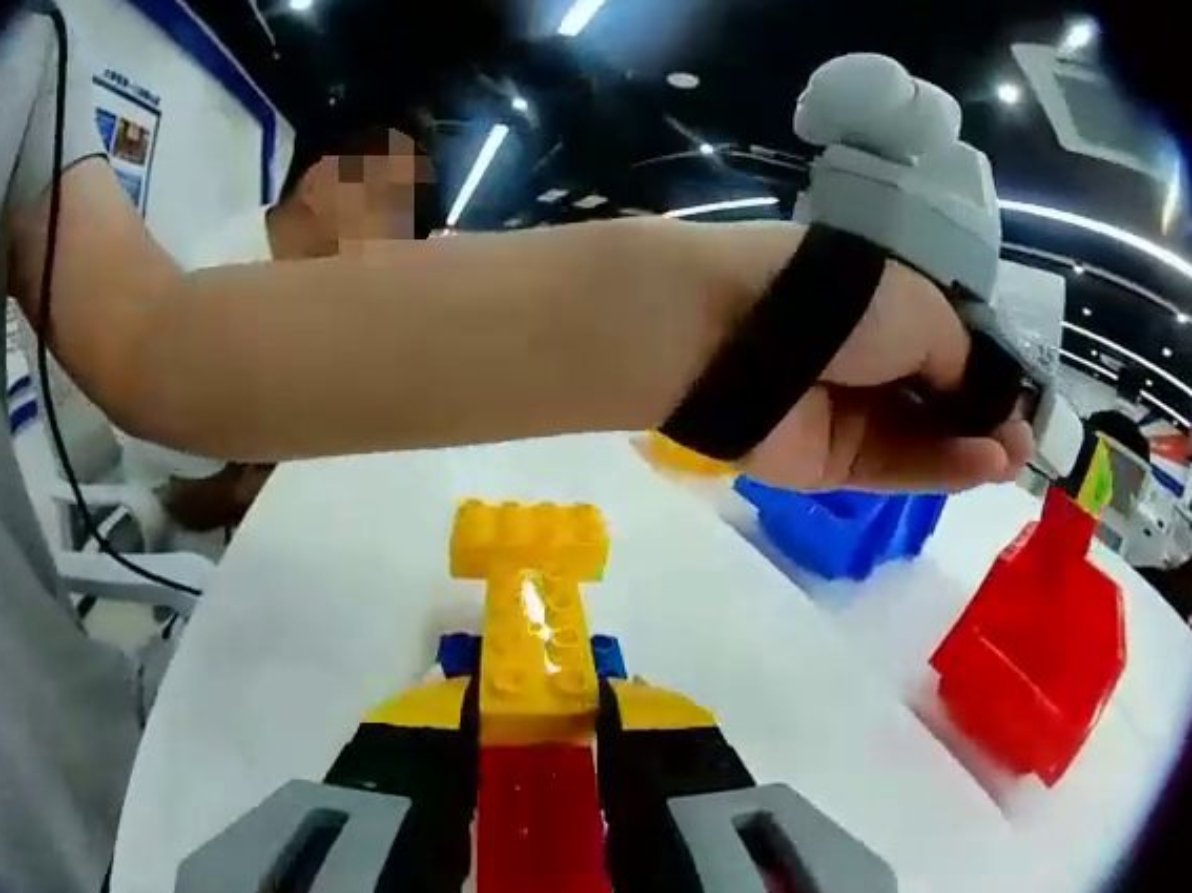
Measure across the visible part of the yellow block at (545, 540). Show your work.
Actual size ≈ 6.1 cm
Endpoints: (450, 540), (606, 540)
Apparent size = 606 − 450 = 156 px
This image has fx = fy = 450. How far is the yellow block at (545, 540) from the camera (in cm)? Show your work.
Depth = focal length × actual size / apparent size = 450 × 6.1 / 156 = 17.6 cm
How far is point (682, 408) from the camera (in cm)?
10.4
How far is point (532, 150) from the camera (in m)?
3.690
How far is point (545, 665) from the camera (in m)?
0.111
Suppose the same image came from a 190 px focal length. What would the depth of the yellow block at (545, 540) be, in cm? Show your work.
Depth = focal length × actual size / apparent size = 190 × 6.1 / 156 = 7.4 cm
